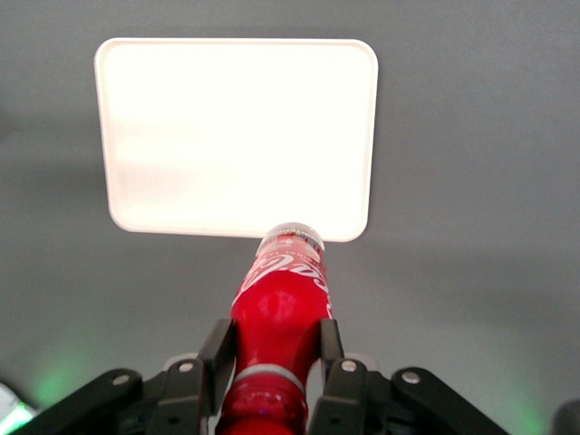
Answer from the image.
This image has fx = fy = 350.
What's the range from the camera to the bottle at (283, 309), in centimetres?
15.5
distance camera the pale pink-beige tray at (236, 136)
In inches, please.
19.5
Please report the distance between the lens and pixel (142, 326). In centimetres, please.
57.9
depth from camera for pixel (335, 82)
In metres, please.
0.468
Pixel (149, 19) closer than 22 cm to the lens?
no
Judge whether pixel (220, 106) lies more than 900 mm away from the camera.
no
